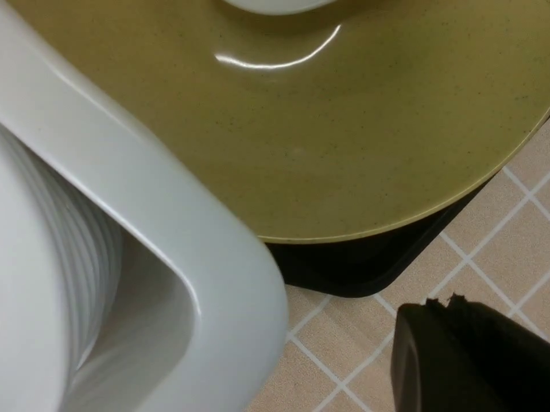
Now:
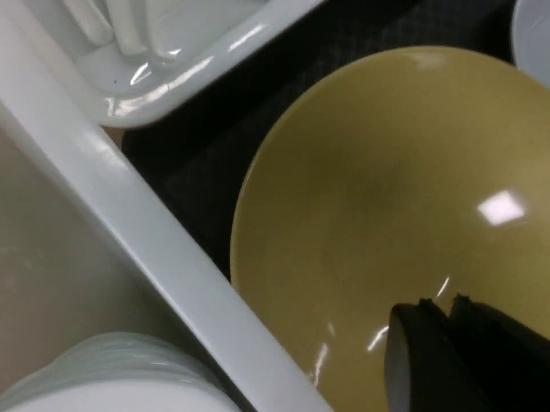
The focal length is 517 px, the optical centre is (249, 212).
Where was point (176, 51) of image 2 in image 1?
out of view
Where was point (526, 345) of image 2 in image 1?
on the gripper
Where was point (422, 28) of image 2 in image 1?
out of view
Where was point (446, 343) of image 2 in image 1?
on the gripper
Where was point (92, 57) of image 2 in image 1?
out of view
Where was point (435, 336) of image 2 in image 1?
on the gripper
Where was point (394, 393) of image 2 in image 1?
on the gripper
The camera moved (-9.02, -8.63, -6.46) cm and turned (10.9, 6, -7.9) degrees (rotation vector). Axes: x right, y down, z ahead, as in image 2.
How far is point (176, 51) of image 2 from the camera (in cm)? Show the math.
Same point in image 1: out of view, so can't triangulate
Depth by eye ≈ 33.4 cm
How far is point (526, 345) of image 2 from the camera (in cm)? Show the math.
Same point in image 1: it moves with the camera, so can't triangulate
Depth by eye ≈ 9.7 cm
